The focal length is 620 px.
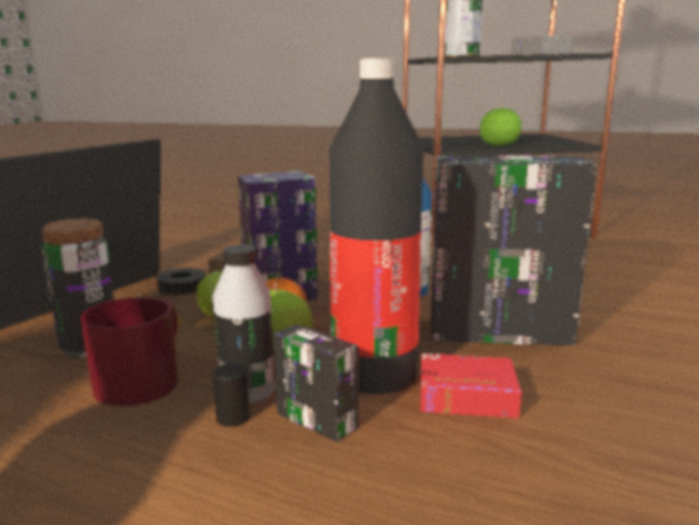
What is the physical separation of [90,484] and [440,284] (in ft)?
1.36

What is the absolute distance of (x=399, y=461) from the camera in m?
0.51

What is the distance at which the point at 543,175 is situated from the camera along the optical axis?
667mm

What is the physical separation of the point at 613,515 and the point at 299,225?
507 mm

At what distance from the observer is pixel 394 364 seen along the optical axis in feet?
1.99

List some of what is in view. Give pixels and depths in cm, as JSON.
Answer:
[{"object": "bottle", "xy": [244, 319], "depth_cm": 56.8}, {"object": "laptop", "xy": [4, 235], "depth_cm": 72.9}, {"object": "cylinder", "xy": [231, 394], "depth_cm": 54.2}, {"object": "box", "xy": [281, 226], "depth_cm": 81.6}]

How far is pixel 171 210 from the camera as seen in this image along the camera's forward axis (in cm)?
144.2

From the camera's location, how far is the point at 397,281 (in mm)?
581

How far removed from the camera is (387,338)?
0.59 m

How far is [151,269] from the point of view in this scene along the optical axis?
3.131ft

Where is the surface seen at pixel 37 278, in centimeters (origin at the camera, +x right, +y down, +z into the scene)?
(-40.4, 2.1, 78.4)

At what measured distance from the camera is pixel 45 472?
48.5 cm

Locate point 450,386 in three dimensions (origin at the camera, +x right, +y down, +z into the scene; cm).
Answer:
(9.1, 11.2, 57.0)
